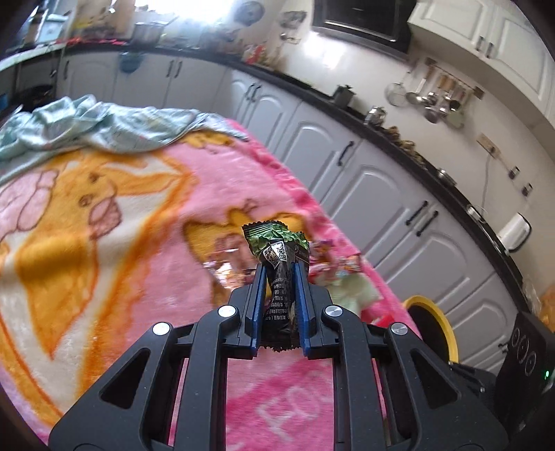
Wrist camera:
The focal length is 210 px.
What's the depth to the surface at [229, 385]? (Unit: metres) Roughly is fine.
Its depth is about 0.14 m.
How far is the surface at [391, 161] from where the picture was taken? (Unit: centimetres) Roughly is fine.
That's 73 cm.
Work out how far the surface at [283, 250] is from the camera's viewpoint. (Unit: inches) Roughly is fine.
The depth is 5 in.
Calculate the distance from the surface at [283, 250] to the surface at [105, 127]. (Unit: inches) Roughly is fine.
The distance is about 17 in.
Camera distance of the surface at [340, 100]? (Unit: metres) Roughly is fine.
About 1.22 m.
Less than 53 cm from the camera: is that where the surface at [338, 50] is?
no
